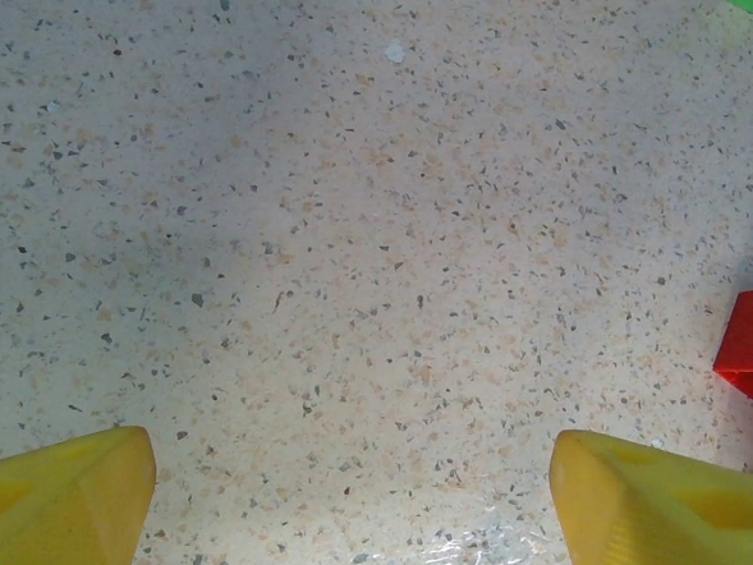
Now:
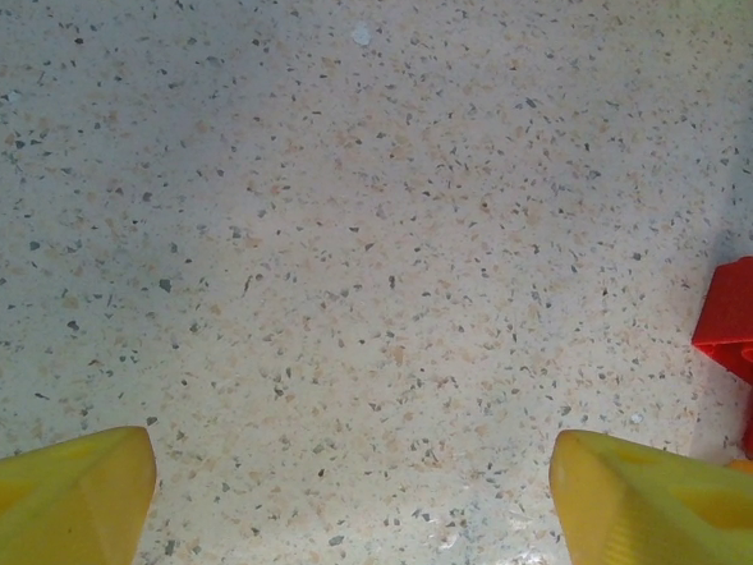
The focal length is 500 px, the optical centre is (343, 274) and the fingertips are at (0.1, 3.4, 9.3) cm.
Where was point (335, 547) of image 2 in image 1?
out of view
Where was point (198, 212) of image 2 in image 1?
[231, 227]
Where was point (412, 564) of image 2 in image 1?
out of view
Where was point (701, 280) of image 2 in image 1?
[724, 306]
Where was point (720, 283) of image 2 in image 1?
[742, 309]
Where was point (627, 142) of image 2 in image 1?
[653, 166]
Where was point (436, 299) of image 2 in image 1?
[463, 320]
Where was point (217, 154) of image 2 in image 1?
[251, 169]
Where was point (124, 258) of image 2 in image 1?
[158, 272]
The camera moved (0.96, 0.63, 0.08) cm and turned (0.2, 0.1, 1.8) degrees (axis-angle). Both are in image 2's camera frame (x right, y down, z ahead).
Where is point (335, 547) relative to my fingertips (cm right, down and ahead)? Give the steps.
In image 1: out of view, so can't triangulate
Estimated depth ≈ 14.8 cm
Right of the camera = (x − centre x) × depth ÷ focal length = (335 − 343) × 14.8 ÷ 500 = -0.2 cm
Down from the camera = (y − centre y) × depth ÷ focal length = (547 − 274) × 14.8 ÷ 500 = 8.1 cm
Offset = (right, down, depth) − fingertips = (-0.2, 8.1, 14.8) − (0.1, 3.4, 9.3) = (-0.3, 4.7, 5.5) cm
Would closing now pinch that exact spot? no
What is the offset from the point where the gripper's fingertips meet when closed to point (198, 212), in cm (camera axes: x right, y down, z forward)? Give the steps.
In image 1: (231, 227)
Lens distortion: small
Without the rotation = (231, 227) rotated by (-0.2, -0.1, -1.8) degrees = (229, 232)
Shift in x = 229 − 198 = 31 px
Pixels from centre = 229 − 343 = -114 px
Depth = (focal length × move right − pixels from centre × move ahead) ÷ shift = (500 × 0.96 − (-114) × 0.08) ÷ 31 = (480 − (-9.12)) ÷ 31 = 489.12 ÷ 31 = 15.8 cm
Right of the camera = (x − centre x) × depth ÷ focal length = (198 − 343) × 15.8 ÷ 500 = -4.6 cm
Down from the camera = (y − centre y) × depth ÷ focal length = (212 − 274) × 15.8 ÷ 500 = -2.0 cm
Offset = (right, down, depth) − fingertips = (-4.6, -2.0, 15.8) − (0.1, 3.4, 9.3) = (-4.7, -5.4, 6.5) cm
Would closing now pinch that exact spot? no
